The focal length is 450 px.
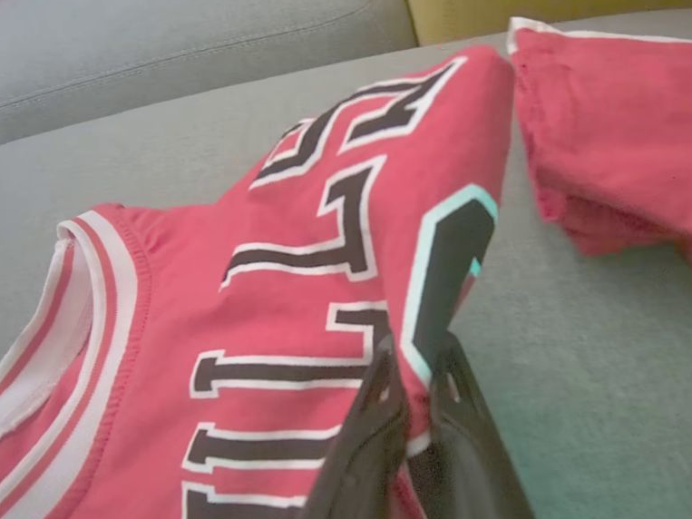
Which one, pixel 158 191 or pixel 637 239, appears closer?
pixel 637 239

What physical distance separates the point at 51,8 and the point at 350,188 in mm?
675

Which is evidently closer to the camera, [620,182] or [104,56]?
[620,182]

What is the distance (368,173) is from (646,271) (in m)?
0.153

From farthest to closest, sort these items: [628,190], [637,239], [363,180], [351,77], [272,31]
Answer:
[272,31]
[351,77]
[637,239]
[628,190]
[363,180]

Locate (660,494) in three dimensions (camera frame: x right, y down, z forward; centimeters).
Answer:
(10.9, 8.1, 13.2)

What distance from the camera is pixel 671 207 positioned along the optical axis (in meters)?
0.143

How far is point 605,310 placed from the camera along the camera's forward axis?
6.91 inches

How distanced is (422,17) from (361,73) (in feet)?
0.700

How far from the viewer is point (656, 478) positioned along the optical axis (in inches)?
5.34

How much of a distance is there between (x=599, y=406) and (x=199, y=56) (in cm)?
51.5

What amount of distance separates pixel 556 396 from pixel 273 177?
0.129 metres

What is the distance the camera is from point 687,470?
0.134 m

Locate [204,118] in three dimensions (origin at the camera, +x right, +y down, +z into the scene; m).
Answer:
(-0.098, -0.098, 0.344)

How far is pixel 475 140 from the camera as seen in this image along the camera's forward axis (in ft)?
0.307

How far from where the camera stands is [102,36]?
0.550 meters

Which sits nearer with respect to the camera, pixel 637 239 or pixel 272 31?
pixel 637 239

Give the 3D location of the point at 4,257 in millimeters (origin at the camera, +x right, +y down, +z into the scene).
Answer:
(-196, 0, 285)

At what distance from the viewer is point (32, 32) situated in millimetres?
589

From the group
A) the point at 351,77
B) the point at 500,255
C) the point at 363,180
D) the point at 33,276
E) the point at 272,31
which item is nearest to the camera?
the point at 363,180

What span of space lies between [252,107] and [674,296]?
291 mm

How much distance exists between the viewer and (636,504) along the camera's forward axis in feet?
0.436

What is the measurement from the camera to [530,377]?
16.6 cm
